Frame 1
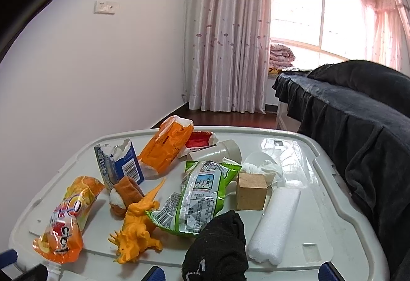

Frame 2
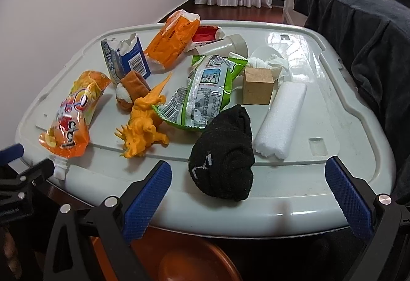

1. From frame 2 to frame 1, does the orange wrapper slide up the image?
No.
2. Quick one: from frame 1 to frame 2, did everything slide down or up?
Up.
